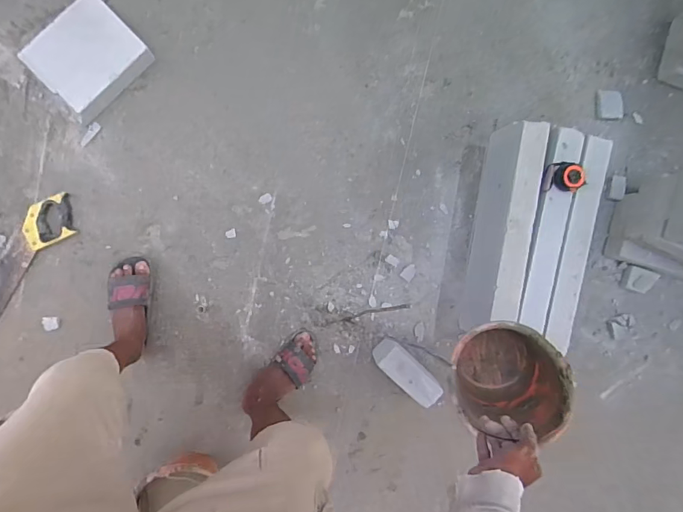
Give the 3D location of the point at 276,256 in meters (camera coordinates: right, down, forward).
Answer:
(-0.190, 0.003, 1.291)

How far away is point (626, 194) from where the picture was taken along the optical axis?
4.483 feet

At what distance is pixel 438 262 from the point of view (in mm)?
1372

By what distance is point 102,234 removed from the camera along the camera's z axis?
1223 millimetres

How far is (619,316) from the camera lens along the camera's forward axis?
1495 mm

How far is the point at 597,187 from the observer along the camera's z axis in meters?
1.20

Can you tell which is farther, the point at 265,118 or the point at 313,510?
the point at 265,118

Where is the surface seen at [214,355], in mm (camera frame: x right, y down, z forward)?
(-367, 288, 1281)

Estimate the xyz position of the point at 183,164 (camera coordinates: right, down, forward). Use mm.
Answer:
(-440, -254, 1242)

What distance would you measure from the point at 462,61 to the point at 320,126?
463 millimetres

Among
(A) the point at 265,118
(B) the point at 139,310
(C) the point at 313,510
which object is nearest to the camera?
(C) the point at 313,510

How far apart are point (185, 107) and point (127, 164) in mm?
221

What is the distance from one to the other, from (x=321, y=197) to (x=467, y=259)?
1.591 feet

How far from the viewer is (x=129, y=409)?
124.1cm

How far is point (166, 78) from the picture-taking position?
1.22 meters

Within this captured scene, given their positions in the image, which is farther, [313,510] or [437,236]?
[437,236]

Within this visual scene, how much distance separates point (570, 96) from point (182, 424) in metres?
1.53

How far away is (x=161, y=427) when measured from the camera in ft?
4.12

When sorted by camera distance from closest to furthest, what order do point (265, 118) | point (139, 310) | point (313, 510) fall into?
point (313, 510)
point (139, 310)
point (265, 118)

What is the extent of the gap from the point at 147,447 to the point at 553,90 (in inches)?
63.09

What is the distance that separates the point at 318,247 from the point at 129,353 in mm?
569

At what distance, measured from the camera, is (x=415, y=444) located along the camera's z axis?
1350 millimetres
